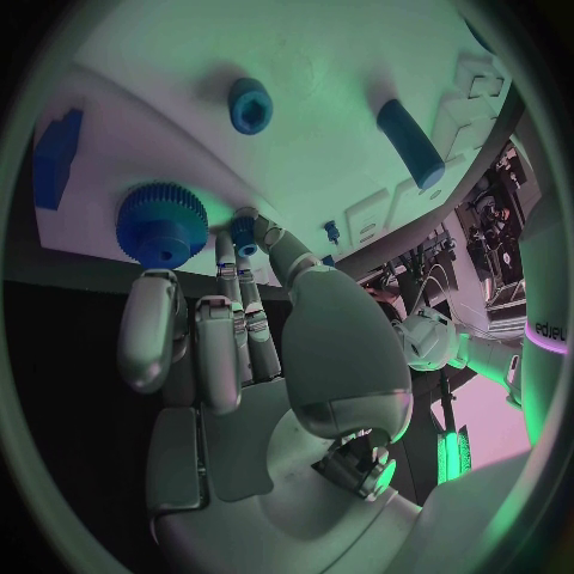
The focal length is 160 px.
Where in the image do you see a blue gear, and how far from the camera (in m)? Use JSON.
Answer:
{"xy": [162, 225], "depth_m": 0.074}

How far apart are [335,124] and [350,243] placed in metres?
0.205

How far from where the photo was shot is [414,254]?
68.7cm

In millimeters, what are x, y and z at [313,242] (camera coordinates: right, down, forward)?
(40, -45, 201)

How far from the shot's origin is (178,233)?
82 millimetres

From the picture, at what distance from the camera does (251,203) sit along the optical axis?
4.33 inches

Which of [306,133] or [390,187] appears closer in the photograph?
[306,133]

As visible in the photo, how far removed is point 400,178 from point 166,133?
19.5cm

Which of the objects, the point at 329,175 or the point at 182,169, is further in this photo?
the point at 329,175

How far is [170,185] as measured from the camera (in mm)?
69

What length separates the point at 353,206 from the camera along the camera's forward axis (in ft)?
0.503

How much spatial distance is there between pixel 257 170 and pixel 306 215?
0.076m

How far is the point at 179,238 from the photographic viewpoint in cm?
8.2

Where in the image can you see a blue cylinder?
(410, 144)

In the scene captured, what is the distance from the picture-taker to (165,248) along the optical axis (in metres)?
0.081

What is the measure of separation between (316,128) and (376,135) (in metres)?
0.041

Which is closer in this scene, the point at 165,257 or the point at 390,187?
the point at 165,257

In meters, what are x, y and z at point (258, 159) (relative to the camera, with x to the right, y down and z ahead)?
(-0.012, -0.050, 0.070)

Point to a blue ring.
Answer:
(251, 105)

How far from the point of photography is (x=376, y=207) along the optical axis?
15.2 centimetres
